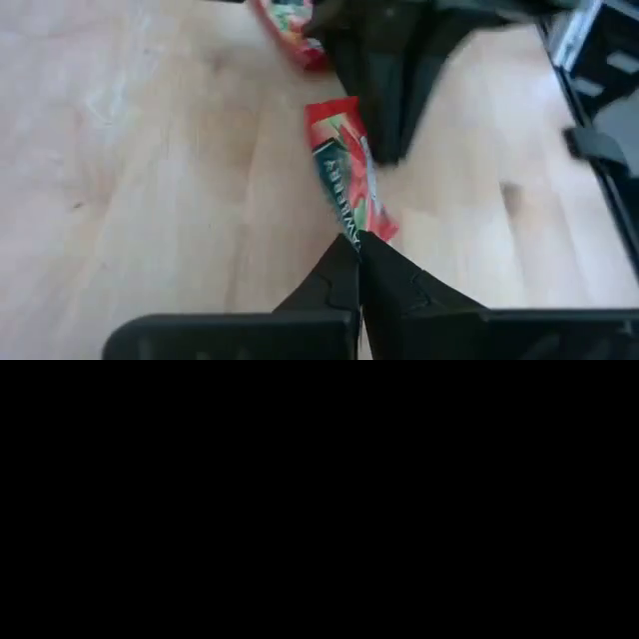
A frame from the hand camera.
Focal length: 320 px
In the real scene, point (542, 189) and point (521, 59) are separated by 127mm, point to point.
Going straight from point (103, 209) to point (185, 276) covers 37mm.
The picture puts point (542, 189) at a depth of 197mm.
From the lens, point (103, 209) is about 112mm away.
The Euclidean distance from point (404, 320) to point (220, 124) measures 114mm.
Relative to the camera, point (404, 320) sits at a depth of 60mm.
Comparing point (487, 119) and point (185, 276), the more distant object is point (487, 119).
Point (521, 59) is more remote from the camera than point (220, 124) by 120mm.
